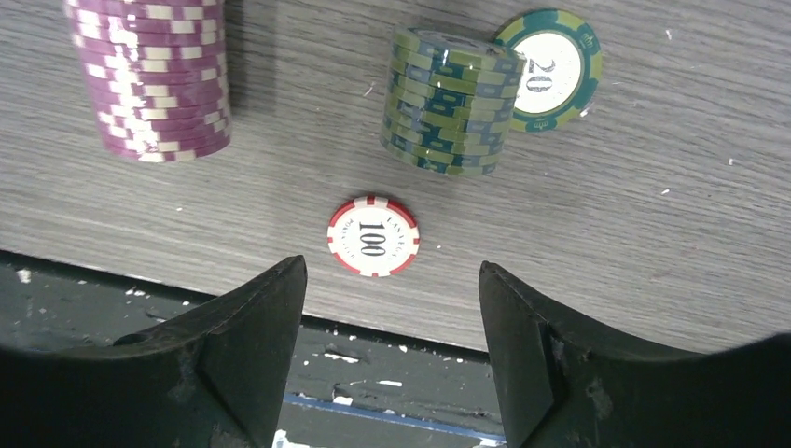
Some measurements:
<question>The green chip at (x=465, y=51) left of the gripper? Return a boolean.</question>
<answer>False</answer>
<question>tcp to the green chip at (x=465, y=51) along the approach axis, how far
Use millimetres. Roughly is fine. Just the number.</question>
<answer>15</answer>
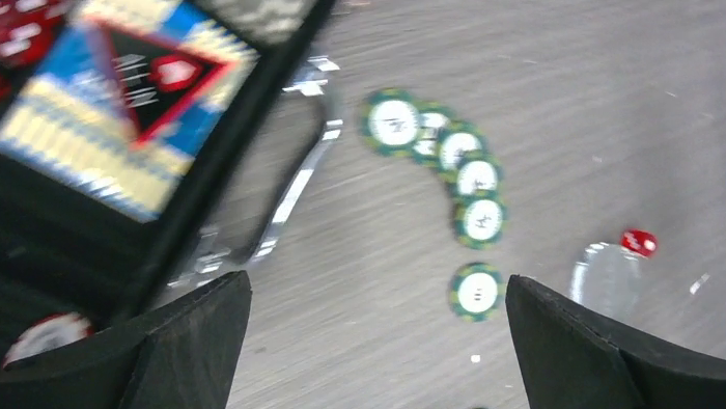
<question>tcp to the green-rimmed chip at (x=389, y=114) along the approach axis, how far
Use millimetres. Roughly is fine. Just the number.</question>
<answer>140</answer>
